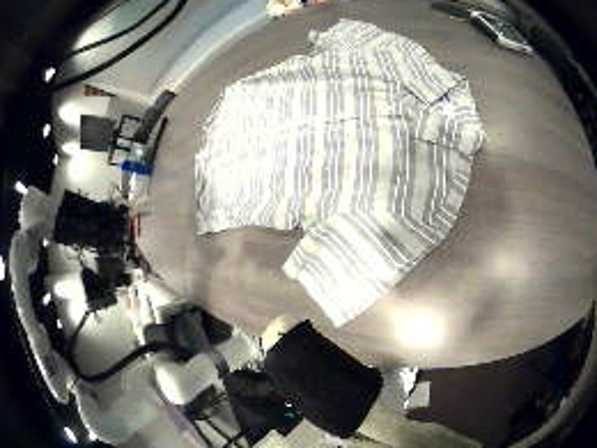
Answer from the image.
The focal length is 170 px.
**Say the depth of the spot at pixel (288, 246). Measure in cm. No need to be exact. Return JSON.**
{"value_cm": 34}

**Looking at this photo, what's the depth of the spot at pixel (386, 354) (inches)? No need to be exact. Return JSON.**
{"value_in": 9}

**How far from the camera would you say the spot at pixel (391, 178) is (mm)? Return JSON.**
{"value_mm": 247}

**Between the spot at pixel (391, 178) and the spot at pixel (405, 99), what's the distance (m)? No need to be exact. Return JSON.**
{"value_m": 0.16}

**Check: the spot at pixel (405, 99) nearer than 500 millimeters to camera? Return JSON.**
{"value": true}

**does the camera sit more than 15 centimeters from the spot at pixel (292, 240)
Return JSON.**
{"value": true}

